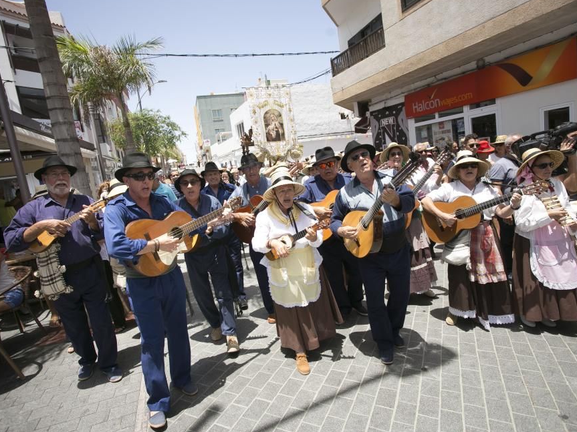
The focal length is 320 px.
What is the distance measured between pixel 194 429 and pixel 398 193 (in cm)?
278

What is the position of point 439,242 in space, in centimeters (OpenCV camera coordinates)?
(179, 31, 373)

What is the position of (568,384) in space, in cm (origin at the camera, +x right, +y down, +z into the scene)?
(242, 146, 269)

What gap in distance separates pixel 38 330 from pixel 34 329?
131 mm

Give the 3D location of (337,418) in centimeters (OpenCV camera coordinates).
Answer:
(42, 172, 270)

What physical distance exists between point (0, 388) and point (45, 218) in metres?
2.29

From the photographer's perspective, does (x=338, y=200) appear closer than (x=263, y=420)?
No

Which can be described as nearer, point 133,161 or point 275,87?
point 133,161

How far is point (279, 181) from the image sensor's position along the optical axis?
3235 mm

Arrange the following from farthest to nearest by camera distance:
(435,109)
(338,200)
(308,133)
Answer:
(308,133) → (435,109) → (338,200)

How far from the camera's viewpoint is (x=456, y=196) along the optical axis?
3585mm

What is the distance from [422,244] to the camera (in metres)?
4.68

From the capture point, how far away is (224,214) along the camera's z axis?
358 centimetres

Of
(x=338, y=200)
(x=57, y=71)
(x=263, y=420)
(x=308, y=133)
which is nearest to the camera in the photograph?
(x=263, y=420)

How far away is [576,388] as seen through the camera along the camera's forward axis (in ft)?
8.68

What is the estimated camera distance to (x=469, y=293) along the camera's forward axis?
12.2 ft

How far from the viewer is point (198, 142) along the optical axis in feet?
256

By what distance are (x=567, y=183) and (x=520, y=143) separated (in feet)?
2.73

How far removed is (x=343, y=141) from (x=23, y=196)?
962 inches

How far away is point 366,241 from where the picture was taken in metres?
3.09

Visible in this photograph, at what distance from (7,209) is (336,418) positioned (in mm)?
12846

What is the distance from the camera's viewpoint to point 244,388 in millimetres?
3241

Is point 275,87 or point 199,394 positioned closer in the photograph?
point 199,394
